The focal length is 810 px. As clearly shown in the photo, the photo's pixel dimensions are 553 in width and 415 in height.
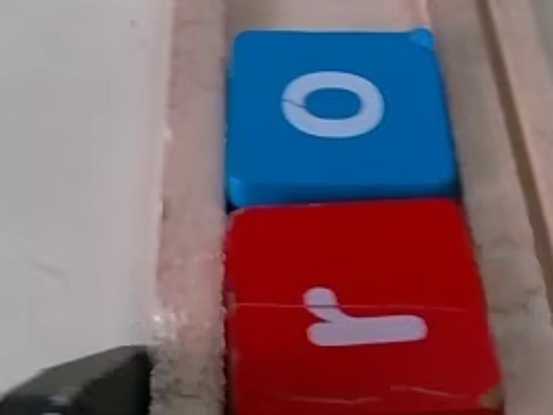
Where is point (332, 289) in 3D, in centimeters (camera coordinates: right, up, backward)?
(0.7, -1.0, -9.7)

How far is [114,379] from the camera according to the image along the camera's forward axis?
0.286ft

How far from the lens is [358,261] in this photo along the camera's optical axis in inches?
3.93

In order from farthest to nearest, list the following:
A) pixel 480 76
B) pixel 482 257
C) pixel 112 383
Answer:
1. pixel 480 76
2. pixel 482 257
3. pixel 112 383

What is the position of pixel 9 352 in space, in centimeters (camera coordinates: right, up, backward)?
(-3.4, -1.8, -10.2)

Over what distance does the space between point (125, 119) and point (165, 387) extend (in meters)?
0.048

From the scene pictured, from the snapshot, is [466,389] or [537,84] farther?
[537,84]

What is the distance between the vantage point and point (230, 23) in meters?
0.134

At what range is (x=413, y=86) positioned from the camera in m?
0.119

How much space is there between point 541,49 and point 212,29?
2.07 inches

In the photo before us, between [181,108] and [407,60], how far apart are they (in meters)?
0.034

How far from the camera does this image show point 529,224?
11.0 cm

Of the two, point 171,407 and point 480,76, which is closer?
point 171,407

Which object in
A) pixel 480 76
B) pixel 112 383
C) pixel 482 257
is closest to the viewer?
pixel 112 383

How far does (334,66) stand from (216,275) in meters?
0.039

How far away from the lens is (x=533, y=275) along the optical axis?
105 mm

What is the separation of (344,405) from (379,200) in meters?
0.030

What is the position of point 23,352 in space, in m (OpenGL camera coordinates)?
(-0.032, -0.018, -0.102)

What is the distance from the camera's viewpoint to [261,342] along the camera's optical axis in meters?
0.093

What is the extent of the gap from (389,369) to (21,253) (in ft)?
0.175

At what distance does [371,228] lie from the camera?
4.05 inches

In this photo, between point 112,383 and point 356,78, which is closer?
point 112,383

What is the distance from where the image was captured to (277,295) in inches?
3.82
